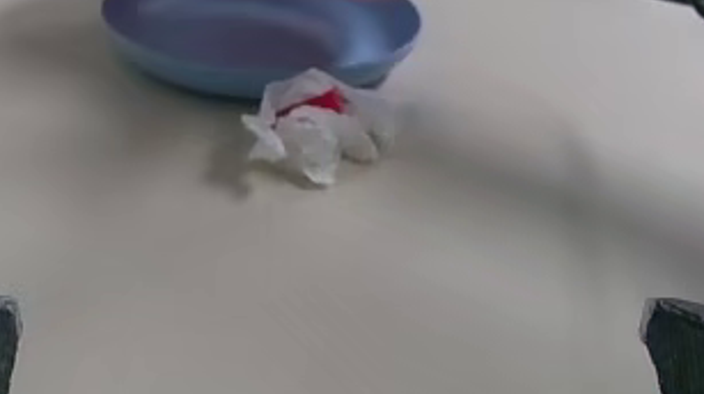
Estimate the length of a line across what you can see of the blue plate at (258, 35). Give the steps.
Actual size ~ 17.4 cm
Edge pixels: (103, 4), (395, 64)
Size in the image = sqrt((395 - 103)**2 + (64 - 4)**2) = 298 px
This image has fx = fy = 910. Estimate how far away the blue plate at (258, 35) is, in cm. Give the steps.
Depth = focal length * actual size / size in the image = 910 * 17.4 / 298 = 53.1 cm
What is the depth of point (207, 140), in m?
0.447
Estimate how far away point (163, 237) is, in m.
0.378
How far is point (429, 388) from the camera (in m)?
0.307
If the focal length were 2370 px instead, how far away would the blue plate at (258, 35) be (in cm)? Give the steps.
Depth = focal length * actual size / size in the image = 2370 * 17.4 / 298 = 138.4 cm
